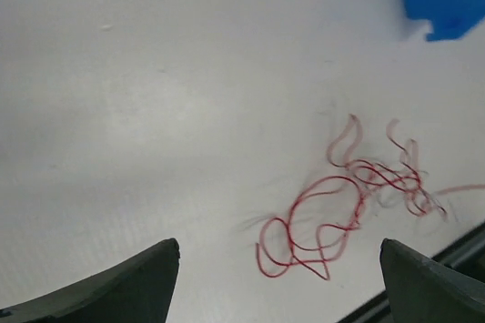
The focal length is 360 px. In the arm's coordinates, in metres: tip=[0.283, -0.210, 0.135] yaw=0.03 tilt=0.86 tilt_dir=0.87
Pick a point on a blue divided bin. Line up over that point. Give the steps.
Blue divided bin: pixel (455, 6)
Where the gripper would land: (170, 191)
Gap right in the picture ≈ 0.236 m
Gap up in the picture ≈ 0.135 m
Picture right, in the arm's axes = (cos(yaw), sin(yaw)) = (cos(0.03), sin(0.03)) = (1.000, 0.030)
Picture up, in the arm's axes = (-sin(yaw), cos(yaw)) = (-0.030, 1.000)
Move = gap right × picture right + gap up × picture up = 0.236 × (1.000, 0.030) + 0.135 × (-0.030, 1.000) = (0.232, 0.142) m
Target = tip + move = (0.283, -0.210) + (0.232, 0.142) = (0.515, -0.068) m
Distance to move = √(0.232² + 0.142²) = 0.272 m
Lined up already (within 0.02 m)? 0.272 ≥ 0.02, so no
